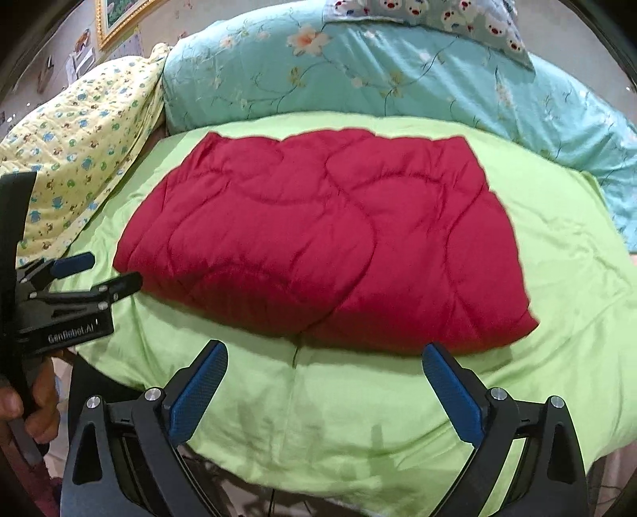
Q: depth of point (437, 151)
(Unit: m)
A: 0.269 m.
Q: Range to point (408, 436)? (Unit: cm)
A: 15.2 cm.
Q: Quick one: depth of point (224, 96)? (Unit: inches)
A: 22.1 in.
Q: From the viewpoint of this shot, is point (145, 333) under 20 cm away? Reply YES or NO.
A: NO.
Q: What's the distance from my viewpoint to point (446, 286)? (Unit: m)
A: 0.165 m.
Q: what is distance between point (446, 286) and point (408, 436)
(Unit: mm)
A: 121 mm.
